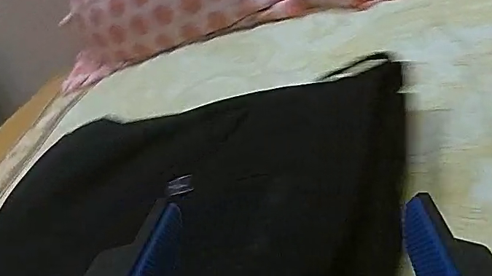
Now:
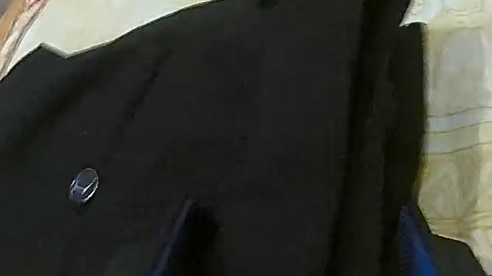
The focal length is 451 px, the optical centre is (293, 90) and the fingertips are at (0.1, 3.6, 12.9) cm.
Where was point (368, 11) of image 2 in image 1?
[380, 100]
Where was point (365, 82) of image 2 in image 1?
[376, 151]
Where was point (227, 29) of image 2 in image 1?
[274, 107]
